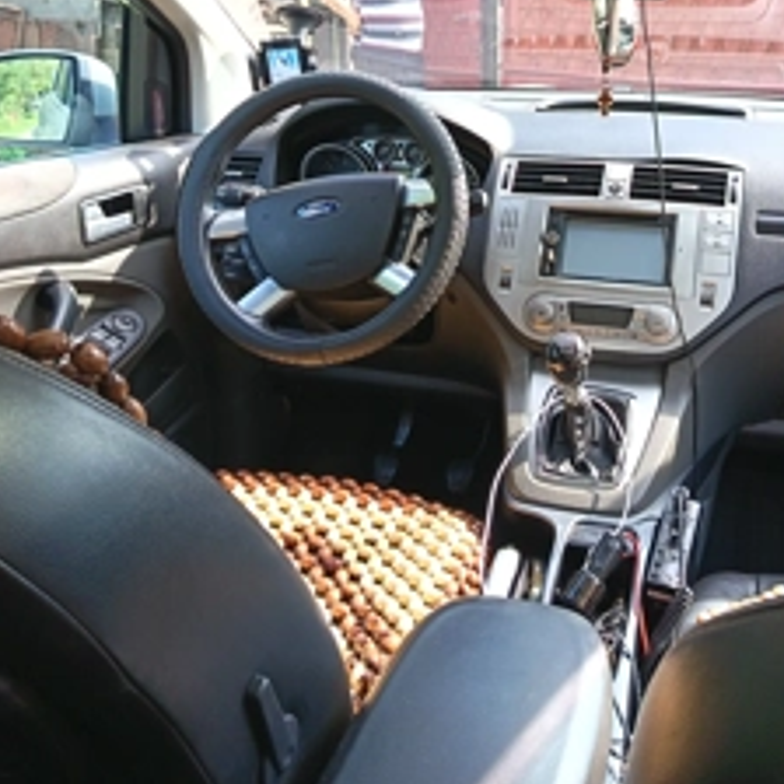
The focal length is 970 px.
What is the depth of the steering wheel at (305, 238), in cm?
126.9
